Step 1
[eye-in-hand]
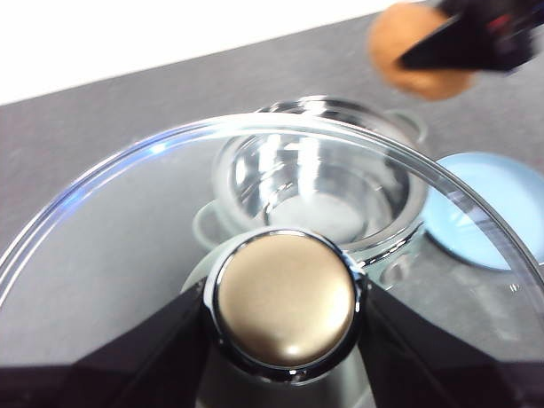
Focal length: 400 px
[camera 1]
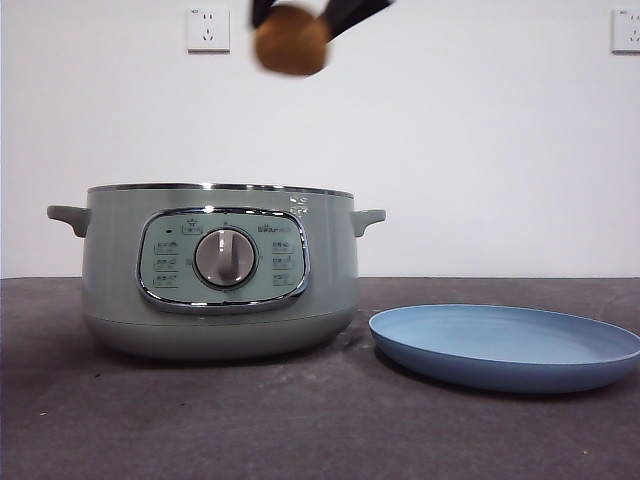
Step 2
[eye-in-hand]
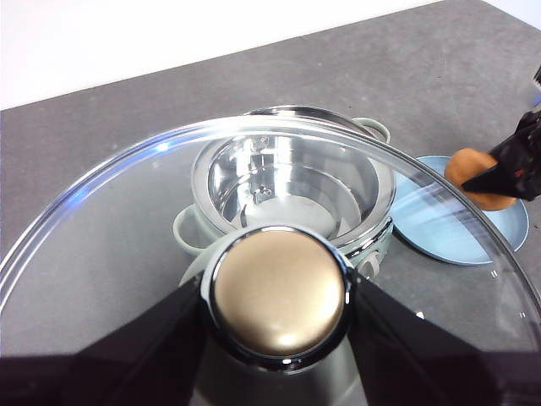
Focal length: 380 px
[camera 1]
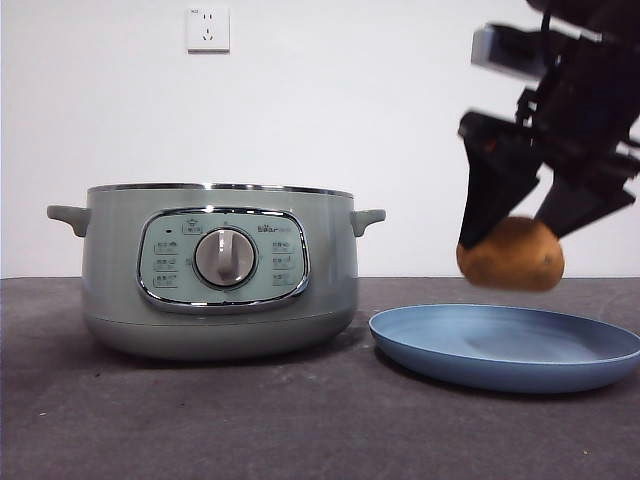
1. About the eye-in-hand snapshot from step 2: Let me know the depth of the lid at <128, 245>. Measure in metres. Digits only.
0.536
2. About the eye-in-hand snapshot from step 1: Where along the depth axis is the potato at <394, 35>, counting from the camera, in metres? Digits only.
0.325
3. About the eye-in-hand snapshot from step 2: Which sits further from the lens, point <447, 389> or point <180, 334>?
point <180, 334>
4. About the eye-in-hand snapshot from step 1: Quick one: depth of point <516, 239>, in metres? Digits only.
0.161
